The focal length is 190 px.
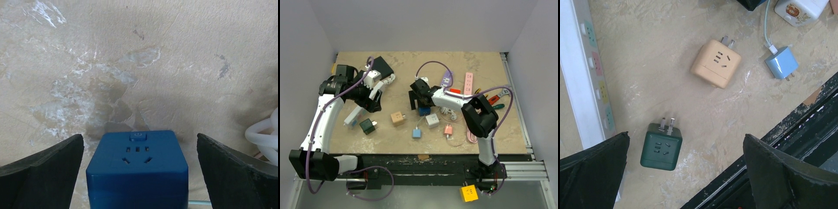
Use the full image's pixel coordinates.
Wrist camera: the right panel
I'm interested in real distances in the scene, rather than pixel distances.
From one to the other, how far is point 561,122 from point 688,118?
0.702 ft

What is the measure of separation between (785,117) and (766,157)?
0.31m

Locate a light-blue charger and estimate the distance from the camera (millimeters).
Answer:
(781, 63), 327 millimeters

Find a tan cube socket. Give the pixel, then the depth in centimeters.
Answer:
(716, 63), 27.6 centimeters

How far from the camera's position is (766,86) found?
359mm

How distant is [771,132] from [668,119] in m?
0.21

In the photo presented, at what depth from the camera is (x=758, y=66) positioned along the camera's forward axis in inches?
13.74

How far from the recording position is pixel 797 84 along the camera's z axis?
370 mm

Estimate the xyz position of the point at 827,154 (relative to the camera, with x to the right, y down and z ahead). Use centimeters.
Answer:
(28.3, 10.9, 41.1)

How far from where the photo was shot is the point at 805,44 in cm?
35.9

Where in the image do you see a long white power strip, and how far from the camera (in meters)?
(578,74), 0.224 meters

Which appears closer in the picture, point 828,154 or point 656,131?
point 656,131

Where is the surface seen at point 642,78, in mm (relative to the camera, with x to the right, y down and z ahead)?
(-96, -43, 315)

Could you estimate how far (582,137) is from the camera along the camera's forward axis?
0.24m

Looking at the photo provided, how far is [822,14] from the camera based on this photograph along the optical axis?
0.35 metres

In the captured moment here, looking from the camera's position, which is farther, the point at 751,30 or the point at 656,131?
the point at 751,30

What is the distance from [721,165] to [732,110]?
0.11 meters

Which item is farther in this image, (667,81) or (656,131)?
(667,81)

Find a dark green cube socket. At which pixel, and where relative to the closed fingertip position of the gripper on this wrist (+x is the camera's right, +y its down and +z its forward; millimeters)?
(661,146), offset (-47, 39, 135)

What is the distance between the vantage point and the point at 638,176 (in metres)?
0.34

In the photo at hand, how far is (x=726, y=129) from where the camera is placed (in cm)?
35.9
